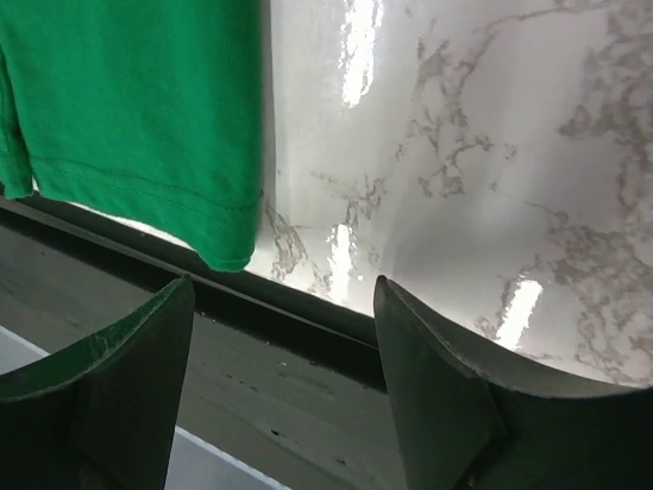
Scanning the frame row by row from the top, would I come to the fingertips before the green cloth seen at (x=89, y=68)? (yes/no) No
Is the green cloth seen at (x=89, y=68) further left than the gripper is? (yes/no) Yes
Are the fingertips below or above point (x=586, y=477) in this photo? Above
